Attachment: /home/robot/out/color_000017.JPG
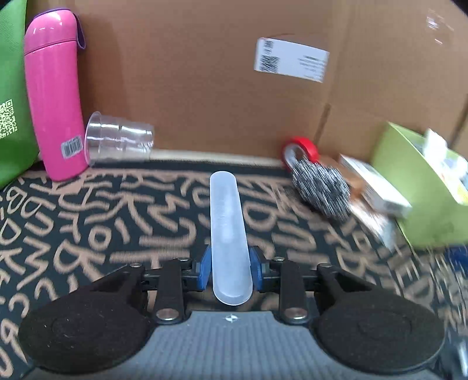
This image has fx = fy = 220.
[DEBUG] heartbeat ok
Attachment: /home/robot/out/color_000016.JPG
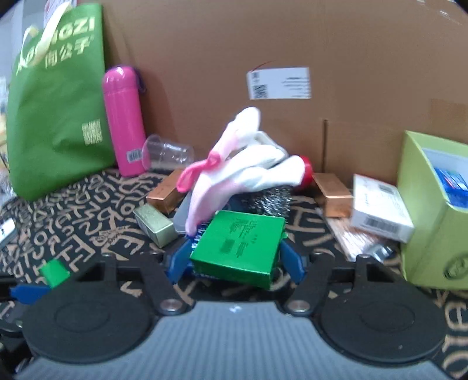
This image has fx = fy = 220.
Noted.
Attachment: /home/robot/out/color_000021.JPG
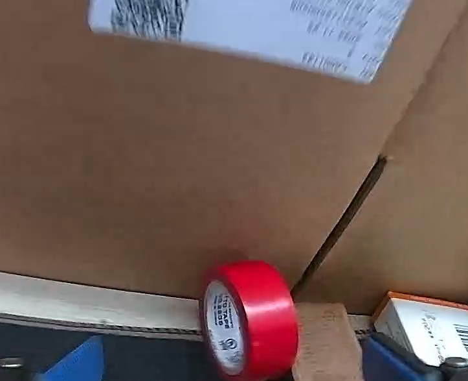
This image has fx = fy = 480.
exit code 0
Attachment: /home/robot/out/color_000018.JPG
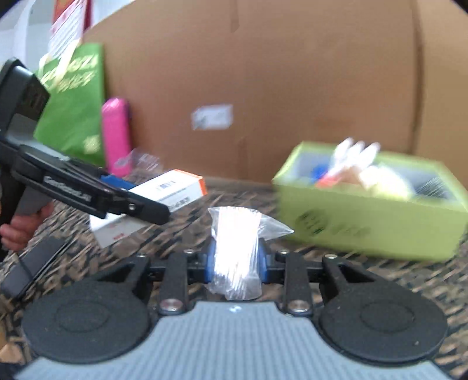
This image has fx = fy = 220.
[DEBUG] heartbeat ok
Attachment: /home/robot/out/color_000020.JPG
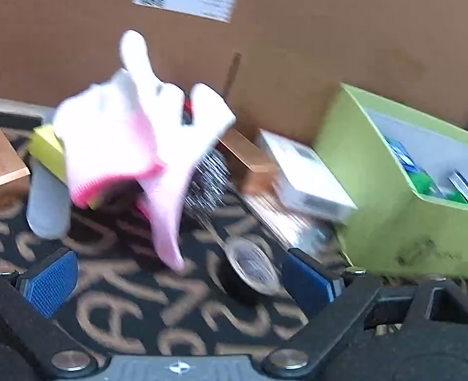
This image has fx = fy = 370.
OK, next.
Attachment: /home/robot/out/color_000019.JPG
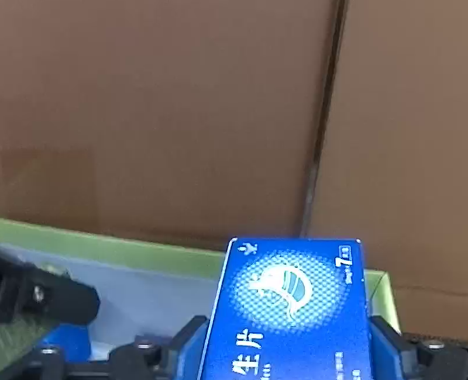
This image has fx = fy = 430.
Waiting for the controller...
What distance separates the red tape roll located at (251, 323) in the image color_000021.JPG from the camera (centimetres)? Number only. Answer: 16.1
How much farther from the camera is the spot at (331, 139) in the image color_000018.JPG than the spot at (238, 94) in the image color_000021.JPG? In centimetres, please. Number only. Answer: 21.6
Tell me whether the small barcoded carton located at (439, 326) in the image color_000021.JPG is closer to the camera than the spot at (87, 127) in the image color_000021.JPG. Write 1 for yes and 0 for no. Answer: 0
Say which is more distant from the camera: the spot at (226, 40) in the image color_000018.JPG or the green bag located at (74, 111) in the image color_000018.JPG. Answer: green bag located at (74, 111) in the image color_000018.JPG
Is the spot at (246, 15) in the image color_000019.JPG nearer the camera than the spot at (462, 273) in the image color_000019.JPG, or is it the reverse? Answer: spot at (246, 15) in the image color_000019.JPG
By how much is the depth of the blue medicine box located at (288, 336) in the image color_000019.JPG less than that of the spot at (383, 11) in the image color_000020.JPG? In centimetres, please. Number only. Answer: 17.8
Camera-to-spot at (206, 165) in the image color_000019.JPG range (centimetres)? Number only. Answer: 24.7
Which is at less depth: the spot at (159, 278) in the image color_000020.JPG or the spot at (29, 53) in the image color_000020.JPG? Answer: spot at (159, 278) in the image color_000020.JPG
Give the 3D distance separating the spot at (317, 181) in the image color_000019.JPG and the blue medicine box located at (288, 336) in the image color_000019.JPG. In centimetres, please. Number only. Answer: 12.8
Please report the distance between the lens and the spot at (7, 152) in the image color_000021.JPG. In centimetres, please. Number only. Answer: 14.5
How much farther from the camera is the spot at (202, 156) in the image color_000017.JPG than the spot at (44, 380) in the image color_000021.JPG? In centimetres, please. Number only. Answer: 17.1
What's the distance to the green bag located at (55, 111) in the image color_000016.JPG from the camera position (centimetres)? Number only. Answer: 30.6
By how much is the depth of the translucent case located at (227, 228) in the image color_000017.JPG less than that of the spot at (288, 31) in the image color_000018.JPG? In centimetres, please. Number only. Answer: 13.7
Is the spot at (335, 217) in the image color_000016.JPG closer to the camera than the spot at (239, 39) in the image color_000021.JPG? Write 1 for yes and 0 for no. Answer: 0
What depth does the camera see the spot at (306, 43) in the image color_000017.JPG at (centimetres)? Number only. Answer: 18.1
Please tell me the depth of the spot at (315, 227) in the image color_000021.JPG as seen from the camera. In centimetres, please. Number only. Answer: 18.4
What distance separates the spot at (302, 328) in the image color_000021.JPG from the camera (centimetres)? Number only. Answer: 18.4
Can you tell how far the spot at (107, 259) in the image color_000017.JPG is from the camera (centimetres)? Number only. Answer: 14.9
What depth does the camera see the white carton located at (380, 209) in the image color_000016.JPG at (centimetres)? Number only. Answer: 17.6
